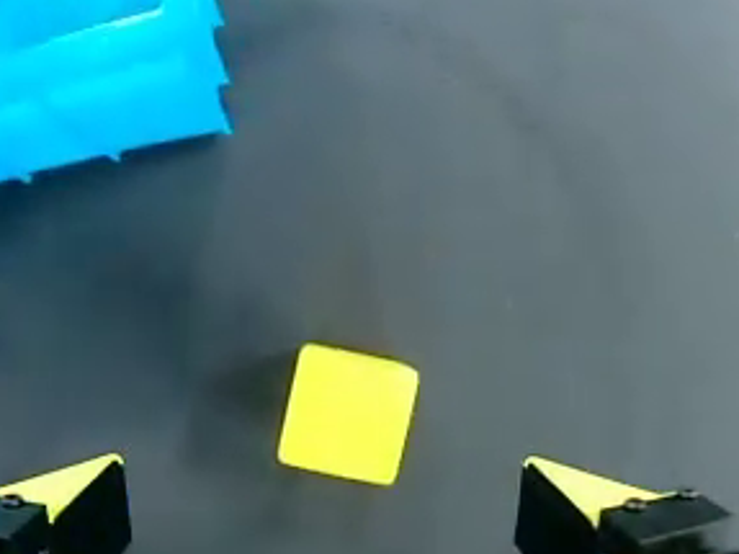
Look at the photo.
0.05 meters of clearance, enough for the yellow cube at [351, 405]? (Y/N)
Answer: Y.
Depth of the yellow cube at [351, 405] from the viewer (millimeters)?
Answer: 130 millimeters.
